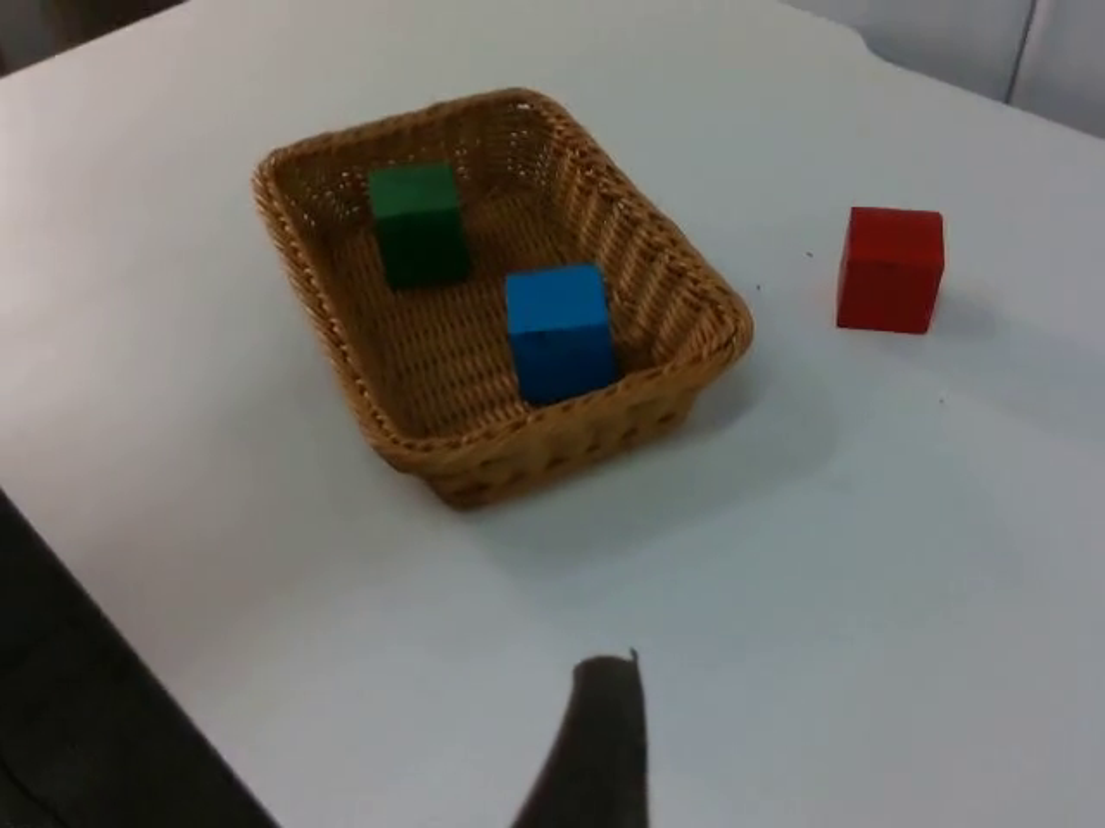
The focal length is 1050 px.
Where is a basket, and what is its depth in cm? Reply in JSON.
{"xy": [420, 357], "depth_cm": 58.5}
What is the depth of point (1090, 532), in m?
0.488
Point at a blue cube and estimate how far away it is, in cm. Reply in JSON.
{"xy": [558, 319], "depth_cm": 51.7}
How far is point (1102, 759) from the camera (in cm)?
41.2
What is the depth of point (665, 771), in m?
0.418
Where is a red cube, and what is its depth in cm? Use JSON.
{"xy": [891, 268], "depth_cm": 55.7}
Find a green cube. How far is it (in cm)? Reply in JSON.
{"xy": [416, 202], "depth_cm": 59.7}
